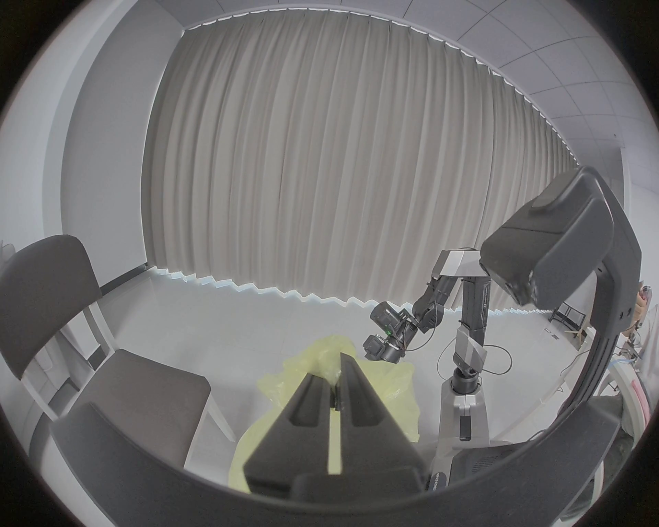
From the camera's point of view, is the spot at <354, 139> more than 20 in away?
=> Yes.
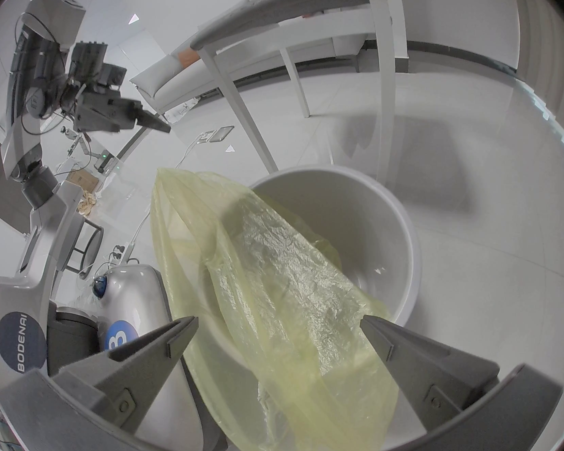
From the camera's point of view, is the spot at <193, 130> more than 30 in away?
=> Yes.
